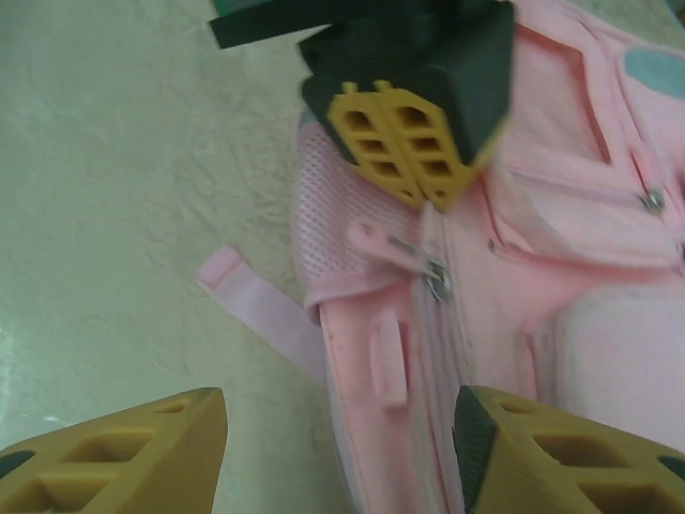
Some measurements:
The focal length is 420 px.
The depth of point (286, 286) is 221 mm.
The estimated depth of the loose strap seen at (262, 305) from the camera is 213 mm.
distance from point (351, 315) to point (532, 467) is roughly 117 mm
Comparing point (351, 315) and point (532, 467), the smaller distance from the camera belongs to point (532, 467).
The straight-line distance between the loose strap seen at (262, 305) and point (58, 92) is 163 mm.
Straight-line distance, point (286, 286) to point (73, 104): 154 mm.
The nearer to the camera, of point (73, 104) and point (512, 490), is point (512, 490).
Taking depth into account, point (512, 490) and point (125, 121) are 249 mm apart.
